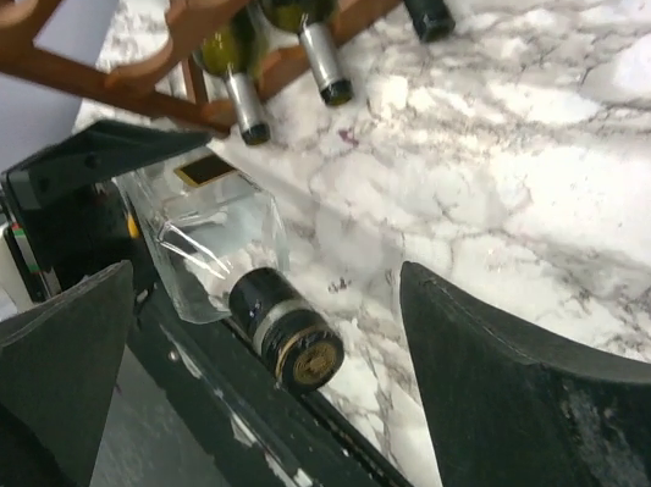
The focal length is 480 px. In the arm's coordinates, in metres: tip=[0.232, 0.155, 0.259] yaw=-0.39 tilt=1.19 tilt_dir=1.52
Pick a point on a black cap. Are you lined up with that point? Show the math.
Black cap: pixel (288, 337)
Spot straight below the gripper: (504, 289)
Error right in the image ≈ -0.015 m
Error up in the image ≈ -0.021 m
Image right, in the arm's axes = (cos(yaw), sin(yaw)) = (cos(-0.39), sin(-0.39)) = (0.925, -0.380)
Image up, in the arm's axes = (-sin(yaw), cos(yaw)) = (0.380, 0.925)
Move = error right · image right + error up · image up = -0.015 · (0.925, -0.380) + (-0.021) · (0.380, 0.925) = (-0.022, -0.014) m
Goal = tip + move = (0.232, 0.155) + (-0.022, -0.014) = (0.210, 0.141) m
Distance to move = √((-0.022)² + (-0.014)²) = 0.026 m
Lined up (within 0.02 m)? 0.026 ≥ 0.02, so no
